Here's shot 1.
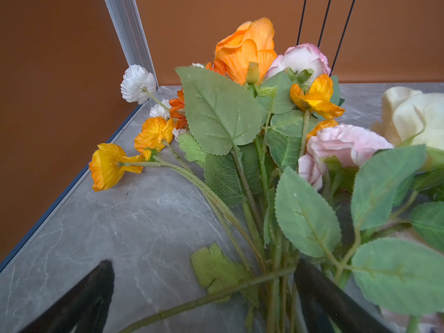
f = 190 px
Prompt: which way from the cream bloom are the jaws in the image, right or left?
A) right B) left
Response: A

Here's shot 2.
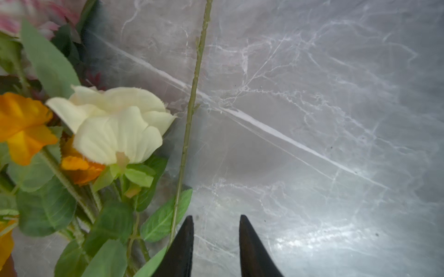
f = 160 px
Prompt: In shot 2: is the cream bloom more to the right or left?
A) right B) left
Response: B

